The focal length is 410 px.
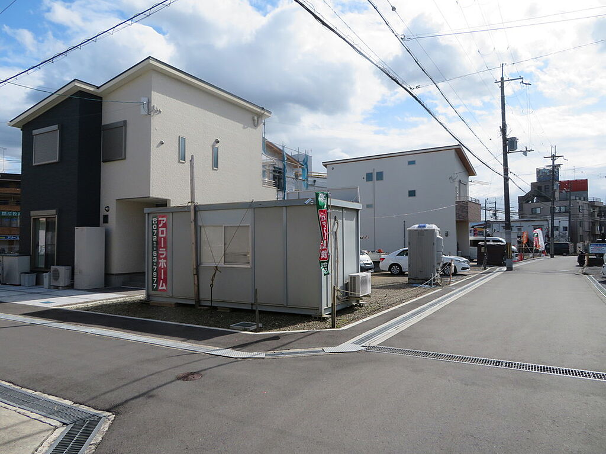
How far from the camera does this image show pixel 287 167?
122ft

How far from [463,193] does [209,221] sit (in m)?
30.2

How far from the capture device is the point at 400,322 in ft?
31.5

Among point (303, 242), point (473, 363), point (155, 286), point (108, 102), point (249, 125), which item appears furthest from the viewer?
point (249, 125)

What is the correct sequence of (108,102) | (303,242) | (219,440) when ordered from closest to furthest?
(219,440), (303,242), (108,102)

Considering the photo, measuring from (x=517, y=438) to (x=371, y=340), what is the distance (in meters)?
4.06

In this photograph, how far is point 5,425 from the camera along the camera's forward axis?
4488mm

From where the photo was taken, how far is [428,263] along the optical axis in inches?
703

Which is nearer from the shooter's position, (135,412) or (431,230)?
(135,412)

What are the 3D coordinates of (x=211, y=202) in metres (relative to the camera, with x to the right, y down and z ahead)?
(-4.28, -1.14, 19.39)

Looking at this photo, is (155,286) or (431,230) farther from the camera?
(431,230)

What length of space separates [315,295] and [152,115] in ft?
35.4

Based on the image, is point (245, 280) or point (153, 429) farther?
point (245, 280)

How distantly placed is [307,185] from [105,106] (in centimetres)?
2518

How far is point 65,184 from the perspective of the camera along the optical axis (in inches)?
679

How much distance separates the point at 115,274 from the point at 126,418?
13.4 m

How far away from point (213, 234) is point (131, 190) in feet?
23.2

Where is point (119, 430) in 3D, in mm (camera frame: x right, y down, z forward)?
(-1905, 2117, 4305)

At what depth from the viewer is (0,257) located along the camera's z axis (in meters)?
18.6

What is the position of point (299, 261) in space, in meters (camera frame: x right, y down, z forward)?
(-0.08, 0.82, 9.95)

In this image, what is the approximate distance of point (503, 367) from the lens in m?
6.20

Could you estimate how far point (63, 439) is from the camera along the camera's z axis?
13.7ft

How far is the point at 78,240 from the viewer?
628 inches
